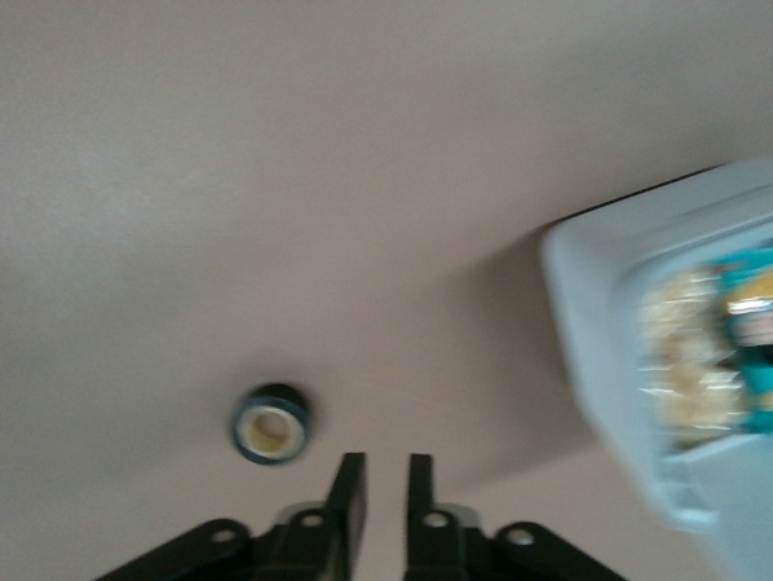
remaining TCP advance to the tape roll @ column 272, row 421 (centimeters)? Tell me briefly.
=> Approx. 16.4 cm.
Which way should the end effector shift to line up with the tape roll @ column 272, row 421, left or right? Tell me briefly.
=> Going by the photo, left.
